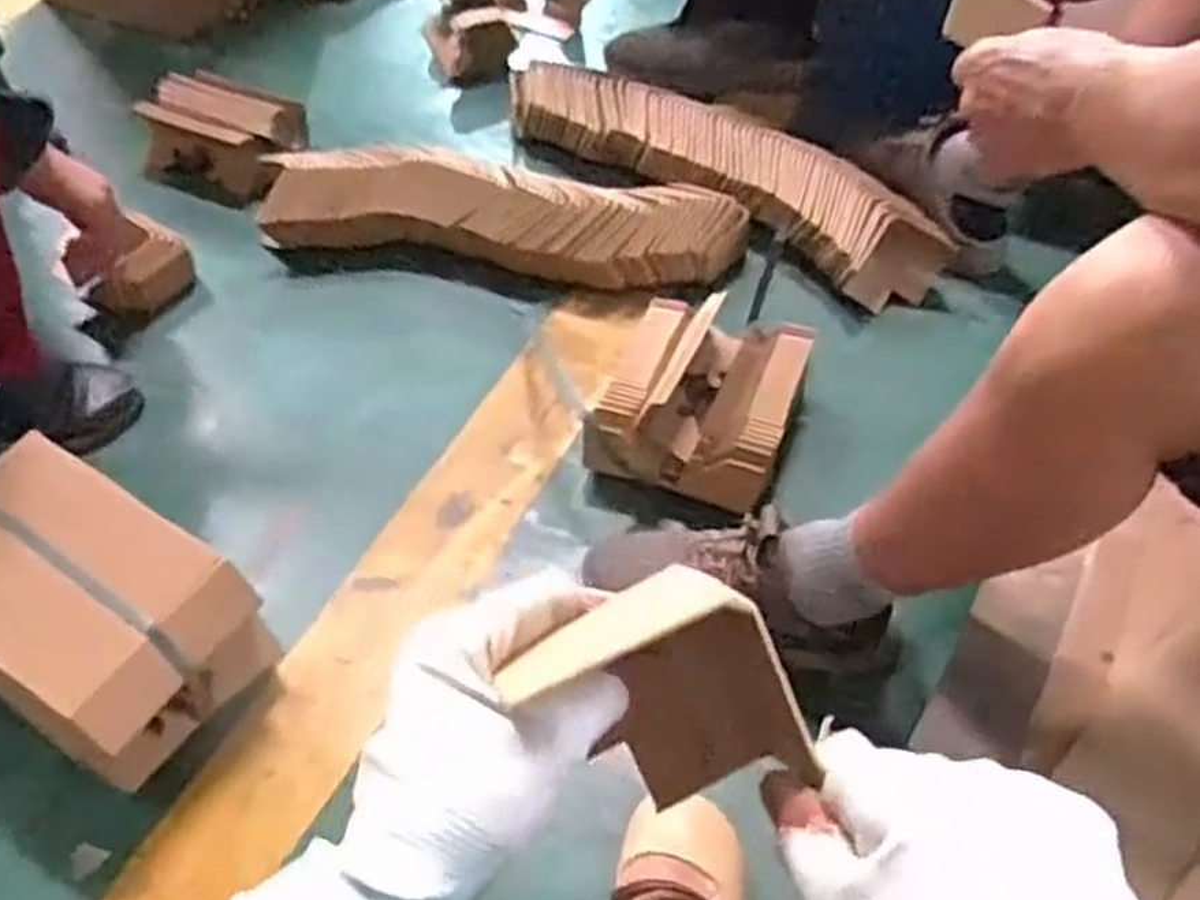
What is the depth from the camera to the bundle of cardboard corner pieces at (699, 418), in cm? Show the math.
Edge pixels: (723, 294), (657, 489)
True span parallel to the image plane ≈ 19.3 cm
Apparent span = √((723 - 657)² + (489 - 294)²) = 206 px
Focal length ≈ 1070 px
Depth = focal length × true span / apparent span = 1070 × 19.3 / 206 = 100.2 cm
